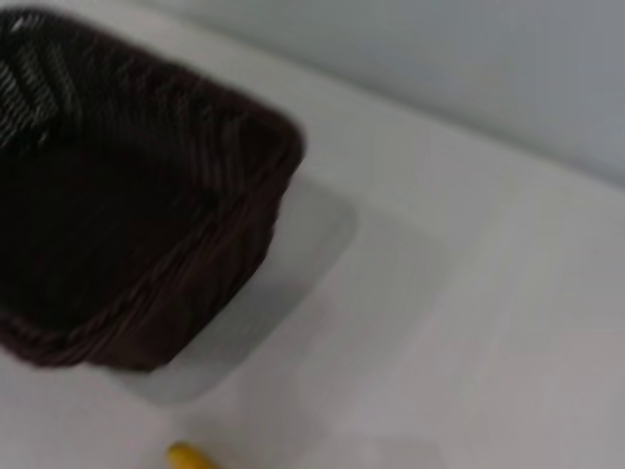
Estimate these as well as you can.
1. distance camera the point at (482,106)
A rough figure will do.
19 in.
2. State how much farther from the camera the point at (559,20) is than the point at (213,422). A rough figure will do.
2 in.
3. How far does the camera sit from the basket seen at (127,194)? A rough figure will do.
17 in.
